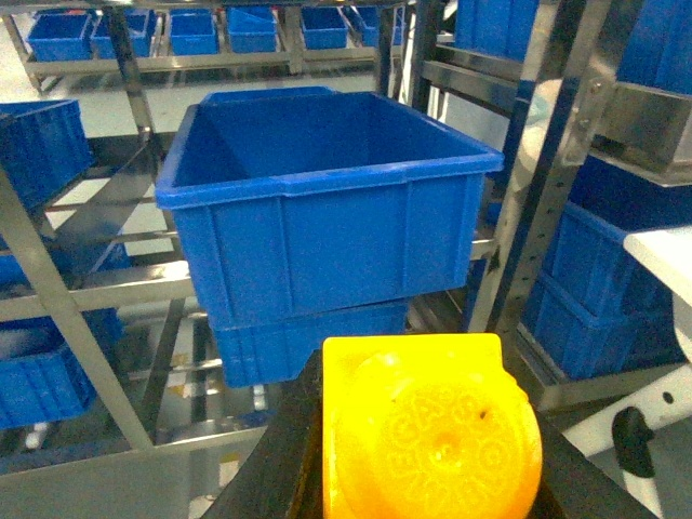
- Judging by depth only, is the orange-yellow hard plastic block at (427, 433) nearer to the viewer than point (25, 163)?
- yes
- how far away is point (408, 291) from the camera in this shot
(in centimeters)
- That's 53cm.
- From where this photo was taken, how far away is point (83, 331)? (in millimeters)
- 631mm from the camera.
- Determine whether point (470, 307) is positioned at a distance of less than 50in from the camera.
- yes
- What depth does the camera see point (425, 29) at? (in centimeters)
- It's about 112cm away.
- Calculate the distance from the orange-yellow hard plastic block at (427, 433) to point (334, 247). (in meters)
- That's roughly 0.41m.
